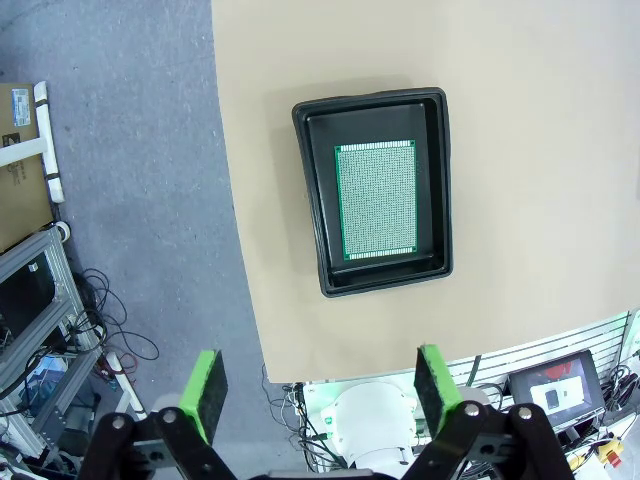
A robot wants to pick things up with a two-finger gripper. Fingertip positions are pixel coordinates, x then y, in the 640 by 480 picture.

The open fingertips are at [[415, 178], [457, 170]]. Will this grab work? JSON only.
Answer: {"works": true}

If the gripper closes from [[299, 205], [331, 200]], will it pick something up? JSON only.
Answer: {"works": true}

